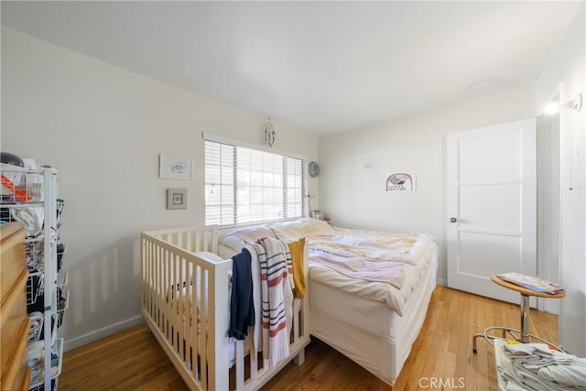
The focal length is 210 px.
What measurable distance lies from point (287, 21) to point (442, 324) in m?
2.98

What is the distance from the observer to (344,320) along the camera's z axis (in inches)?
59.1

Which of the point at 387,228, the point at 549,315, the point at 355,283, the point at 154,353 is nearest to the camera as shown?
the point at 355,283

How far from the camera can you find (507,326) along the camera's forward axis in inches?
79.8

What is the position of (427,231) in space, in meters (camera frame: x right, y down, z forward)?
(1.98, 0.53, 3.13)

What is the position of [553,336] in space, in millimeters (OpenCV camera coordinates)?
(2323, 1258, 1892)

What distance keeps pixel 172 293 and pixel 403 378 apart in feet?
5.69

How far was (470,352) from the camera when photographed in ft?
5.57

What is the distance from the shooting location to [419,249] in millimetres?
2135

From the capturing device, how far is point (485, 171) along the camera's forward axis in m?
2.64

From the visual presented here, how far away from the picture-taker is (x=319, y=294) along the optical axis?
164 cm

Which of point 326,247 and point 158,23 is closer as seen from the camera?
point 158,23

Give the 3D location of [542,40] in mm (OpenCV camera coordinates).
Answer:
(2051, -1272, 1743)

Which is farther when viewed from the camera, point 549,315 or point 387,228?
point 387,228

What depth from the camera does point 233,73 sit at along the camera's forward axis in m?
2.14

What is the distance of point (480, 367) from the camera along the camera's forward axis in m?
1.56

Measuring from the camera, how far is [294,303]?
1565 millimetres

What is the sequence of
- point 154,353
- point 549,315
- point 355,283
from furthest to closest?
point 549,315
point 154,353
point 355,283

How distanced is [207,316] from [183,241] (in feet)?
4.66

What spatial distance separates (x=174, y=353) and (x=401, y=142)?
12.2 feet

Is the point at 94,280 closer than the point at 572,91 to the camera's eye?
No

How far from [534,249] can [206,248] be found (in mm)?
3701

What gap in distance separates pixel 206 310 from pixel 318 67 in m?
2.19
